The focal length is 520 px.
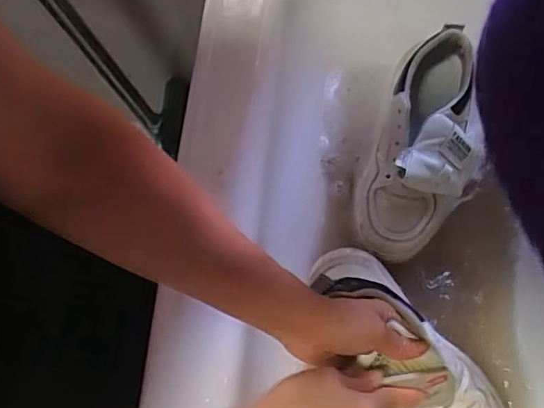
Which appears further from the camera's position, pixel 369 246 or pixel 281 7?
pixel 281 7

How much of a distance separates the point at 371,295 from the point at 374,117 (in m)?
0.235

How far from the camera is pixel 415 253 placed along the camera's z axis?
53.8cm

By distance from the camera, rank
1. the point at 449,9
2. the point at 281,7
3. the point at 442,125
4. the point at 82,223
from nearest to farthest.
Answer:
the point at 82,223 < the point at 442,125 < the point at 449,9 < the point at 281,7

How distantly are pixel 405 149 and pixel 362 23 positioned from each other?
22.2cm

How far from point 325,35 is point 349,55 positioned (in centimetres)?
4.0

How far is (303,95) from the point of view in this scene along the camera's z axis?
0.616m

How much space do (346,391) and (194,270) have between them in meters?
0.136

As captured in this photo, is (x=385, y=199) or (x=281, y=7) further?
(x=281, y=7)

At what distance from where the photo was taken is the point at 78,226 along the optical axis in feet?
1.093

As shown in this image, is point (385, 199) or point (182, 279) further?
point (385, 199)

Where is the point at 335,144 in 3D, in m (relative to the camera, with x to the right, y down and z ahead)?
(0.075, -0.069, 0.606)

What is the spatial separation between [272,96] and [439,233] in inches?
9.85

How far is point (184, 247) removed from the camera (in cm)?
35.0

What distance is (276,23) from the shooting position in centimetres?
69.1

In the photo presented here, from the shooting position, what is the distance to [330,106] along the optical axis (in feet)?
2.023

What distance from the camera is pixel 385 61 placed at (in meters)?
0.671

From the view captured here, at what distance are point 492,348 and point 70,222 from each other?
0.419 meters

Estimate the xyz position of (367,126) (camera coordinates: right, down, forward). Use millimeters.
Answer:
(110, -89, 589)

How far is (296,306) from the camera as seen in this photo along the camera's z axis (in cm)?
38.4

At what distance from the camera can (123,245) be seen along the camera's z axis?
34.8 centimetres

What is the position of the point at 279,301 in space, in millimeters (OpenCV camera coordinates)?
(7, 71, 381)

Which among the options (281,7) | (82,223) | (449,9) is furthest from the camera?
(281,7)
